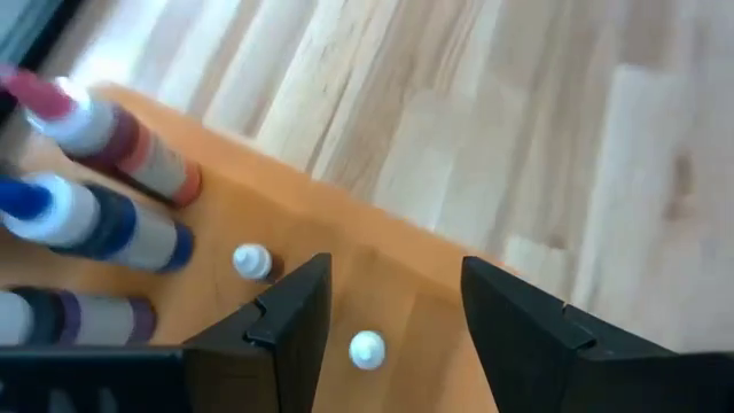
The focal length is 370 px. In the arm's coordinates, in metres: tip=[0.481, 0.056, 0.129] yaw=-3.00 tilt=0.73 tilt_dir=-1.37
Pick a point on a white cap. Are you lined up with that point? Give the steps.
White cap: at (368, 343)
Spot straight below the gripper: (399, 316)
Gap right in the picture ≈ -0.016 m
Gap up in the picture ≈ -0.017 m
Picture right, in the arm's axes = (cos(yaw), sin(yaw)) = (cos(-3.00), sin(-3.00)) = (-0.990, -0.141)
Picture up, in the arm's axes = (-sin(yaw), cos(yaw)) = (0.141, -0.990)
Move = gap right × picture right + gap up × picture up = -0.016 × (-0.990, -0.141) + (-0.017) × (0.141, -0.990) = (0.013, 0.019) m
New position = tip + move = (0.481, 0.056) + (0.013, 0.019) = (0.494, 0.075) m
Distance to move = √(0.013² + 0.019²) = 0.023 m
Lined up (within 0.02 m)? 0.023 ≥ 0.02, so no
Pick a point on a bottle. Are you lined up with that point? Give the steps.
Bottle: at (98, 132)
Spot straight below the gripper: (399, 316)
Gap right in the picture ≈ -0.135 m
Gap up in the picture ≈ 0.070 m
Picture right, in the arm's axes = (cos(yaw), sin(yaw)) = (cos(-3.00), sin(-3.00)) = (-0.990, -0.141)
Picture up, in the arm's axes = (-sin(yaw), cos(yaw)) = (0.141, -0.990)
Move = gap right × picture right + gap up × picture up = -0.135 × (-0.990, -0.141) + 0.070 × (0.141, -0.990) = (0.144, -0.050) m
New position = tip + move = (0.481, 0.056) + (0.144, -0.050) = (0.625, 0.006) m
Distance to move = √(0.144² + (-0.050)²) = 0.152 m
Lined up (within 0.02 m)? 0.152 ≥ 0.02, so no
